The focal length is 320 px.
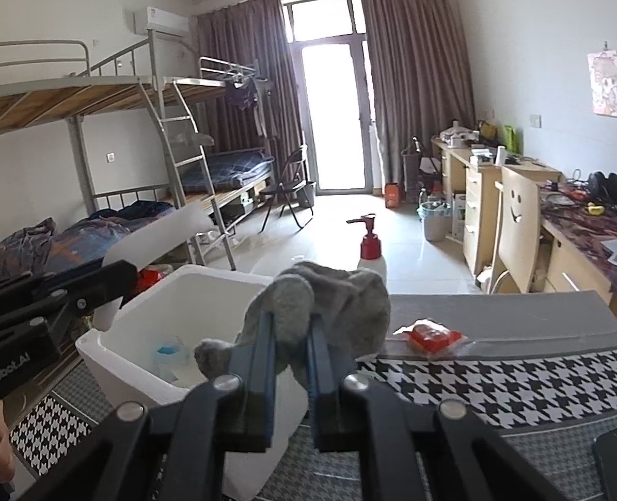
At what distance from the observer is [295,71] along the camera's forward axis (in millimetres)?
3451

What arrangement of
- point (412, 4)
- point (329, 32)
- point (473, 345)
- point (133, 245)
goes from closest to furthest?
point (133, 245), point (473, 345), point (412, 4), point (329, 32)

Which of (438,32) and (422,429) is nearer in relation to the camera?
(422,429)

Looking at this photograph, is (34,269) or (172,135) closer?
(34,269)

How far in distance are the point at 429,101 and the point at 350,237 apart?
193.5cm

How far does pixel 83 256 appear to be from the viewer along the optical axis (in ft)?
3.82

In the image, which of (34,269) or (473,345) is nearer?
(473,345)

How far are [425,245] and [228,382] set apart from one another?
2.57m

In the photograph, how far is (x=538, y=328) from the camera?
1.307ft

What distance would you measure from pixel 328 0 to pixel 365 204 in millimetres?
2664

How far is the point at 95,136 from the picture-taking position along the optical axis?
2215 millimetres

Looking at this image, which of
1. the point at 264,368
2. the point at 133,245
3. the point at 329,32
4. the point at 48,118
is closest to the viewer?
the point at 264,368

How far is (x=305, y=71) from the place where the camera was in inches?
138.02

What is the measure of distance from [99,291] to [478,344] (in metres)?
0.46

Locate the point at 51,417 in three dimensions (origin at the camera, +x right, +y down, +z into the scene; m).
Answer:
(-0.373, 0.254, 0.303)

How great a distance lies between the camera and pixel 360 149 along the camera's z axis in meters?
3.77

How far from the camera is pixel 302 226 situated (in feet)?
10.21

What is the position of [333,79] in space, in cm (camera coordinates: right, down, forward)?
(32.9, -209.4, 348.1)

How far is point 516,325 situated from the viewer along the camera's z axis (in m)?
0.42

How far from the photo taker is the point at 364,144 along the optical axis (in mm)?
3723

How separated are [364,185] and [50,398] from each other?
12.886 ft

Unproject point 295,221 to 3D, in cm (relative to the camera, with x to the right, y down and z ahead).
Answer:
(-12.8, -29.3, 315.8)

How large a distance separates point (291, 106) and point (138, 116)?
1.78 meters
